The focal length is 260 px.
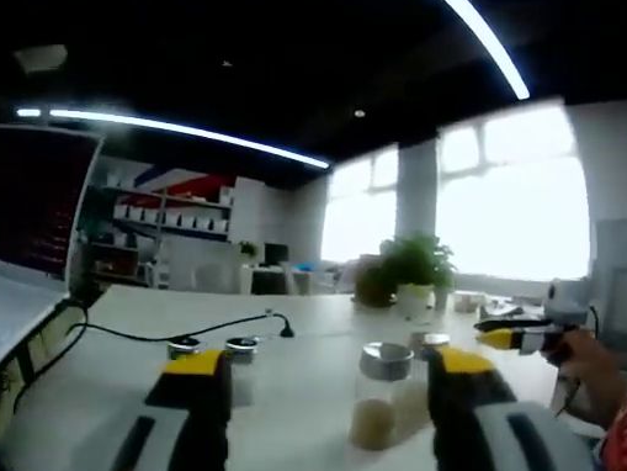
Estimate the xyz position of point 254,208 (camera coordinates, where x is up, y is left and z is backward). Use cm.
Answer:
(56.3, 126.1, -537.2)

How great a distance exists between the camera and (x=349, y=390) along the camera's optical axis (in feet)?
1.179

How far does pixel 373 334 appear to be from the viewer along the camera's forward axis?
0.697 meters

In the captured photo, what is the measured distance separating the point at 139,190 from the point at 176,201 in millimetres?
847

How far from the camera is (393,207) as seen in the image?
3.372 m

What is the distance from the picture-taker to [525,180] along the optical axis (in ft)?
5.964

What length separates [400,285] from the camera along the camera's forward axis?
1050 mm

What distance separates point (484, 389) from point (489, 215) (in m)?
2.717

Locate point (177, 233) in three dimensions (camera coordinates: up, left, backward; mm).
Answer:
(41, 2585, -4426)

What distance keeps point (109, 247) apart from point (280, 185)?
394.6 centimetres

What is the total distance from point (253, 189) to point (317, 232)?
1766 mm

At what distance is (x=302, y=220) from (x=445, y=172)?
318.2 centimetres

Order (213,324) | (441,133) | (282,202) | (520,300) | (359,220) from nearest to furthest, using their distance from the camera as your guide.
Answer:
(213,324), (520,300), (441,133), (359,220), (282,202)

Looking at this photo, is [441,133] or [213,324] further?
[441,133]

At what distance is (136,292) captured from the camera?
802mm

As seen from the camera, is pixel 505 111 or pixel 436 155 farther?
pixel 436 155

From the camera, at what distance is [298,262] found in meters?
5.206

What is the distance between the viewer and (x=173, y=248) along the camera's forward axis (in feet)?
4.363

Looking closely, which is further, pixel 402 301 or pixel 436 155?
pixel 436 155

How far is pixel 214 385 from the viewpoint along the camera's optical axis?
0.079 meters

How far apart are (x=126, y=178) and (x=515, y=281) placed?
6198 millimetres

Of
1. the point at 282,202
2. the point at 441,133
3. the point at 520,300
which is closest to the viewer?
the point at 520,300

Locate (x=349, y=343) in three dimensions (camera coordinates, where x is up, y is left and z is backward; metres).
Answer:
(-0.276, -0.089, -0.614)
